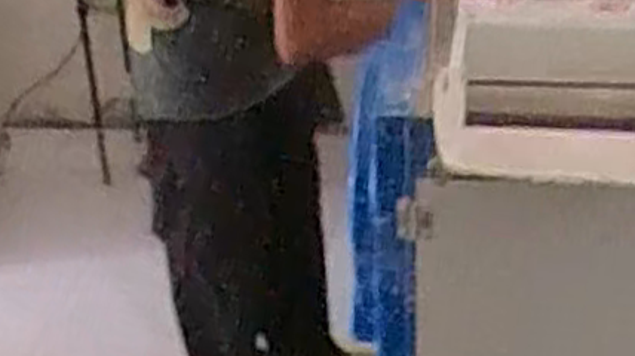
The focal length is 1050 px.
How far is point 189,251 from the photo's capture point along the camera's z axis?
211.9 cm

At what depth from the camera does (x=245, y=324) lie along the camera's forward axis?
2.069 metres

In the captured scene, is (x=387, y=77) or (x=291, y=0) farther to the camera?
(x=291, y=0)

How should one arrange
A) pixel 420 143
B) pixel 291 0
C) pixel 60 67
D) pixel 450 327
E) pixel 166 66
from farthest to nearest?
pixel 60 67 > pixel 166 66 > pixel 291 0 > pixel 450 327 > pixel 420 143

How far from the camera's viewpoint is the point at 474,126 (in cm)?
100.2

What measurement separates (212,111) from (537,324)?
1005 millimetres

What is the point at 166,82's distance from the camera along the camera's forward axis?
1896 millimetres

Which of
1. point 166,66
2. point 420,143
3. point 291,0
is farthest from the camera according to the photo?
point 166,66

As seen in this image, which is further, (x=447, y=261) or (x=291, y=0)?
(x=291, y=0)

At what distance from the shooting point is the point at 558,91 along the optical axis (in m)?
1.046

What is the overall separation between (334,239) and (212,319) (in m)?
0.343

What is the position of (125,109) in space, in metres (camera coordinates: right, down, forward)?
(-0.514, -0.185, 2.803)

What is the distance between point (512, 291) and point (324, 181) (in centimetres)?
97.7

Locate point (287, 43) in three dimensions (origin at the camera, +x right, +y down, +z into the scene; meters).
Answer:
(-0.046, -0.202, 1.579)

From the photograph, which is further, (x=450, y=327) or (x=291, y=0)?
(x=291, y=0)

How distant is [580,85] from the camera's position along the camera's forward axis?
102.7cm

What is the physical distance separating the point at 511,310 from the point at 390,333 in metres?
0.115

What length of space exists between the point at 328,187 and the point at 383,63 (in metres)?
0.979

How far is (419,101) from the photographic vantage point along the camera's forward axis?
89.0cm

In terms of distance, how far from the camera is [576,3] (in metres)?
0.995

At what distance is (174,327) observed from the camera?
2.147 m

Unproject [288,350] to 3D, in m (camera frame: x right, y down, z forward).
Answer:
(-0.056, 0.335, 2.034)

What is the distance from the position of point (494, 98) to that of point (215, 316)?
3.730 feet
